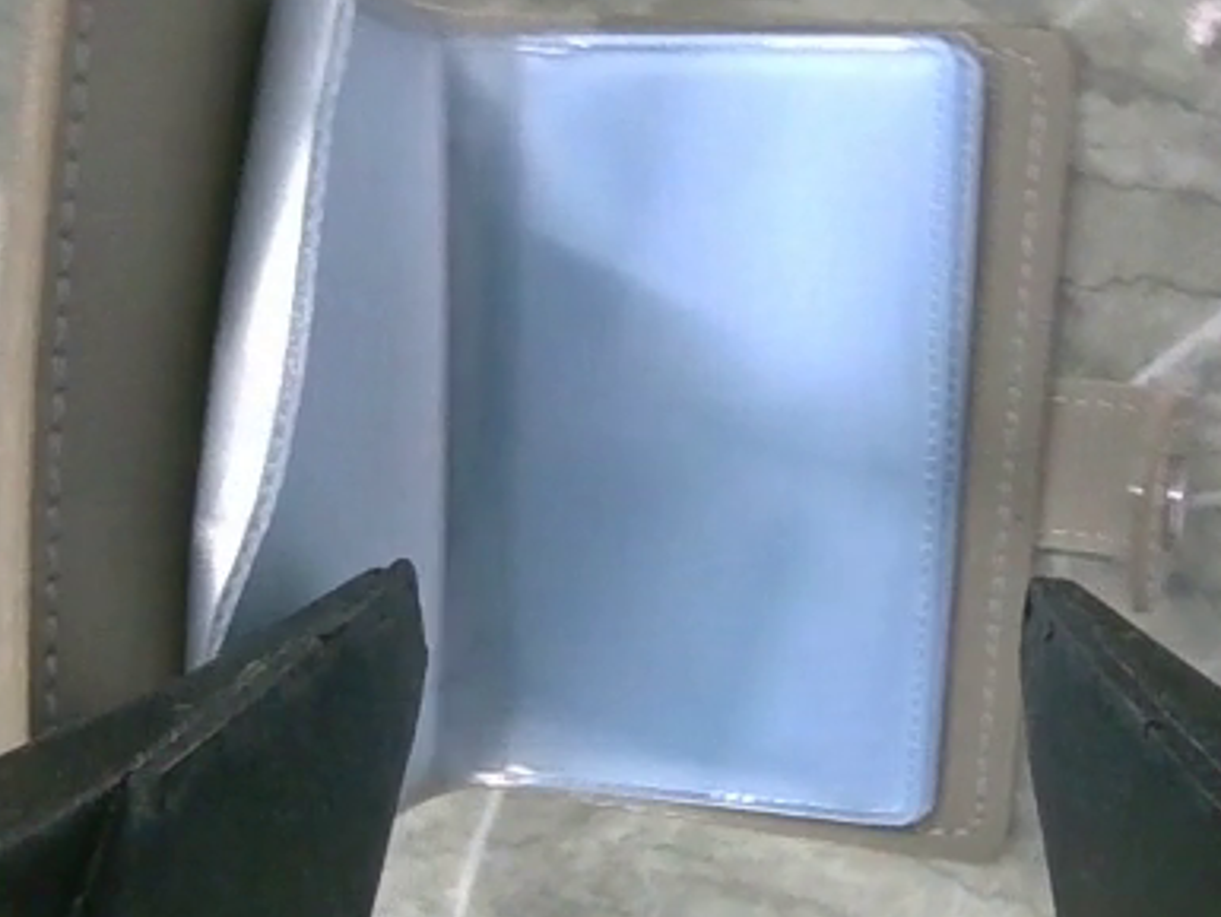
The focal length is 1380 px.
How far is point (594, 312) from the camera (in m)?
0.176
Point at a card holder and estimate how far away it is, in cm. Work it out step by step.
Pixel: (540, 309)
Edges: (523, 785), (636, 22)
Size in the image = sqrt((636 - 523)^2 + (785 - 22)^2) = 771 px
Actual size: about 10.2 cm
Depth = focal length * actual size / size in the image = 1380 * 10.2 / 771 = 18.3 cm
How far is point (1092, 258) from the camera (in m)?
0.170
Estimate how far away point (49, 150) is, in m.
0.110
